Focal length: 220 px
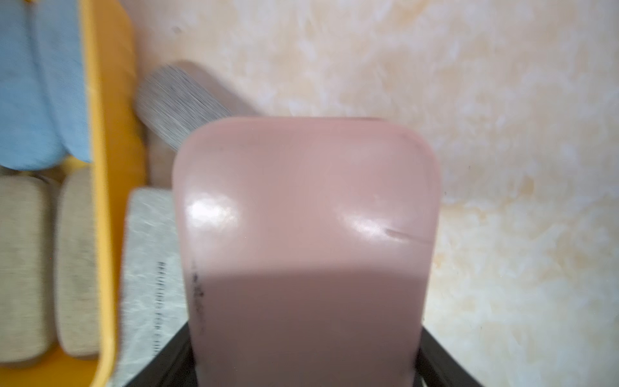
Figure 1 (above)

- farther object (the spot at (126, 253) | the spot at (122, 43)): the spot at (122, 43)
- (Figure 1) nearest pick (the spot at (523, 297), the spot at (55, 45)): the spot at (55, 45)
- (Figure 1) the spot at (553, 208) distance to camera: 223 mm
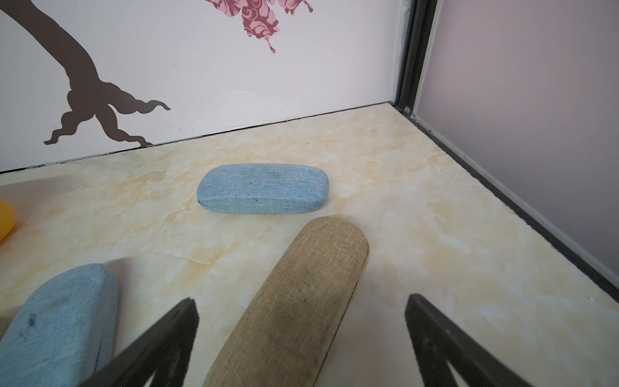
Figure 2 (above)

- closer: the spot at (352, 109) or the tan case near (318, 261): the tan case near (318, 261)
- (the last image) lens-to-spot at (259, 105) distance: 449 mm
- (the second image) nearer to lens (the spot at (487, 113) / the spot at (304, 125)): the spot at (487, 113)
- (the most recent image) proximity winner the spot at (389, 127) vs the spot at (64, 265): the spot at (64, 265)
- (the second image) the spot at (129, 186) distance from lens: 350 mm
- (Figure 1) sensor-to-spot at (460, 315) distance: 220 mm
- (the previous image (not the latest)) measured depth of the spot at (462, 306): 220 mm
